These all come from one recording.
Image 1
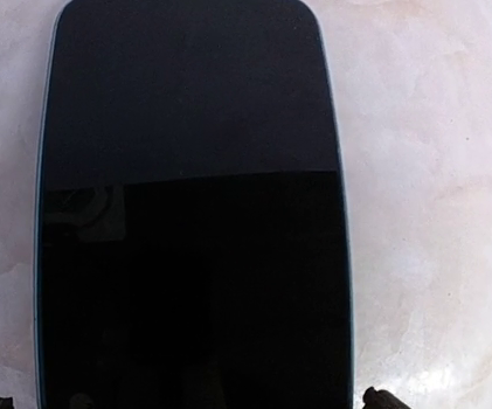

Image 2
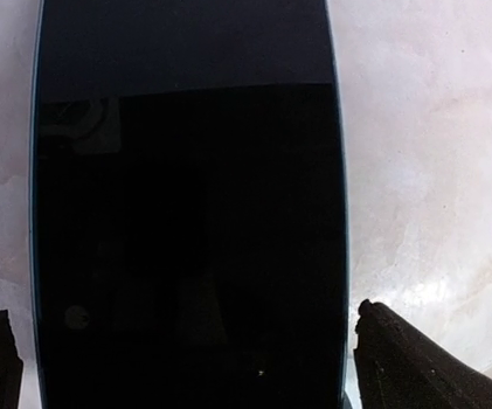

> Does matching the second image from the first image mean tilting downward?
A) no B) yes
B)
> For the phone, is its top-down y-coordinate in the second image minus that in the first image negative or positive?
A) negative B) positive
A)
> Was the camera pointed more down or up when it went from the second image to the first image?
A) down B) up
B)
